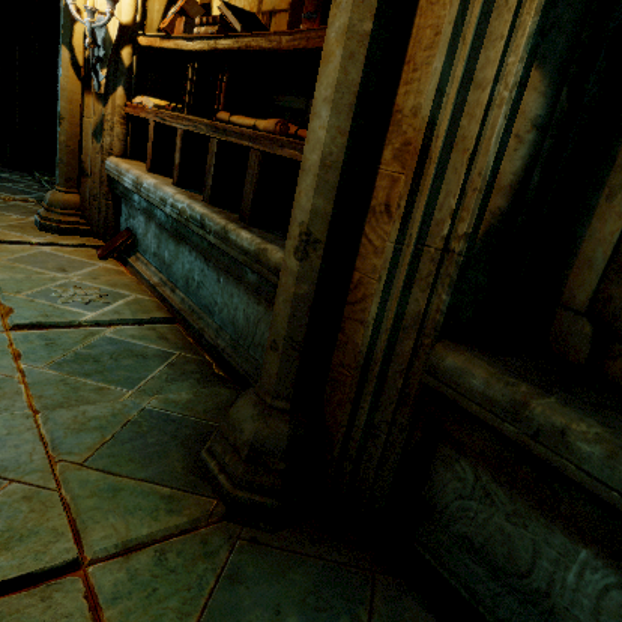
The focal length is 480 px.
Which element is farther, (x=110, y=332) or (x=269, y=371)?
(x=110, y=332)

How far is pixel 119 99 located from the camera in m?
4.51

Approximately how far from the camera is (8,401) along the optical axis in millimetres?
2246

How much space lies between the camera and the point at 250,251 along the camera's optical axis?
8.48 ft

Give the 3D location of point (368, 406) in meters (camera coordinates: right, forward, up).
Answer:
(0.22, 1.74, -0.35)

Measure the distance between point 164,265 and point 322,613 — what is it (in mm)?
3072

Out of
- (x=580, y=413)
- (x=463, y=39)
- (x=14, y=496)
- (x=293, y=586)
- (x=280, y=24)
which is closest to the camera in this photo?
(x=580, y=413)

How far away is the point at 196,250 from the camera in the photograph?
3.26 meters

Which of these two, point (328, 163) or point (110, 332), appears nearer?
point (328, 163)

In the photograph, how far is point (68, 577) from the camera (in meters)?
1.48

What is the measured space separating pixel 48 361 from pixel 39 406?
448 millimetres

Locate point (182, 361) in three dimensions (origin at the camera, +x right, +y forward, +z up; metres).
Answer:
(-0.76, 2.94, -0.31)

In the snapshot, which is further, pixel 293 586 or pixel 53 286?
pixel 53 286

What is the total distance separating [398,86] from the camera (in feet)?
5.07

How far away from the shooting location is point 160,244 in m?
4.06

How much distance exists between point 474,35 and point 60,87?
433 cm

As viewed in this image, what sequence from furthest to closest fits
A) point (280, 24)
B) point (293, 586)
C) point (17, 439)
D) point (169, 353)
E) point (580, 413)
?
1. point (280, 24)
2. point (169, 353)
3. point (17, 439)
4. point (293, 586)
5. point (580, 413)

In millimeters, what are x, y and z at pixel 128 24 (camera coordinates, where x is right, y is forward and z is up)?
(-1550, 4317, 2455)

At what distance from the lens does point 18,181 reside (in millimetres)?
6994

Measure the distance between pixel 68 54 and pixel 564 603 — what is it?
5.23 meters

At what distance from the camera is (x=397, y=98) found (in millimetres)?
1552

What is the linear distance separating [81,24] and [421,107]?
4.18 m

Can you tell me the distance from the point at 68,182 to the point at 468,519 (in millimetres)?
4666
